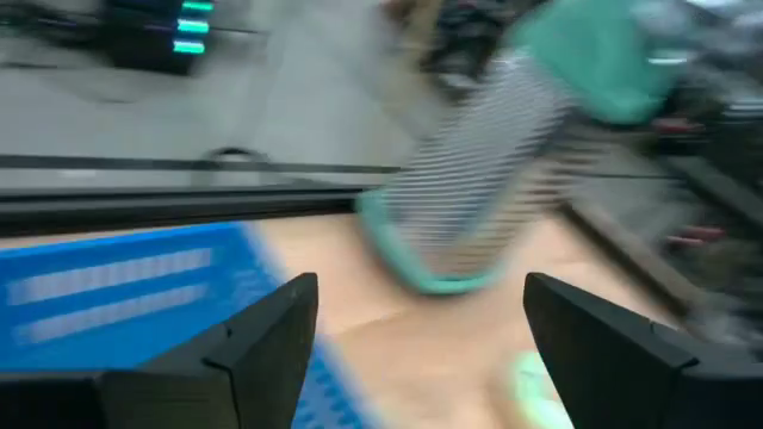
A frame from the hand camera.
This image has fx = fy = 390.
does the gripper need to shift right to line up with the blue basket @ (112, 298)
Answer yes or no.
No.
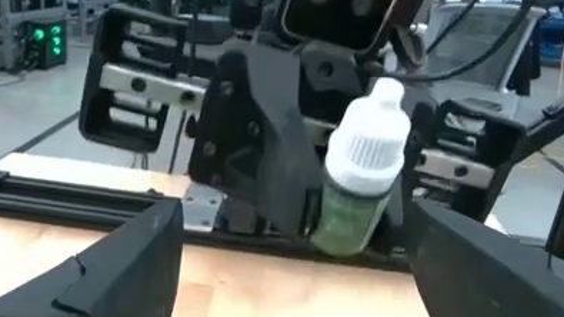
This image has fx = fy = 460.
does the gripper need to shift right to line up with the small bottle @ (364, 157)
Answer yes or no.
Yes.
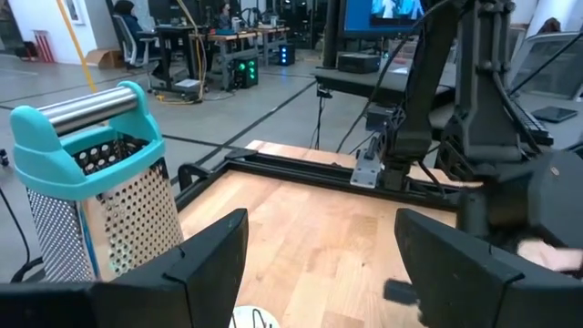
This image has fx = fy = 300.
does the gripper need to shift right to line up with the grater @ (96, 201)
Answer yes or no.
No.
